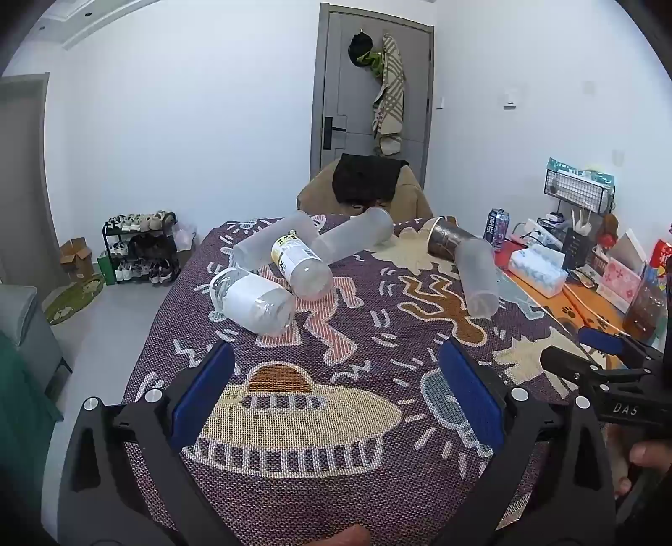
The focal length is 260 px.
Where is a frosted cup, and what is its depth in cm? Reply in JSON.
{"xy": [362, 232], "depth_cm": 54.5}
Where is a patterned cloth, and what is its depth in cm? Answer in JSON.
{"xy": [337, 423], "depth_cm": 21.8}
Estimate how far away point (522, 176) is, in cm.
95.1
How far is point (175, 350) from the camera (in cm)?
26.5
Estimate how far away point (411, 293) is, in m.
0.43
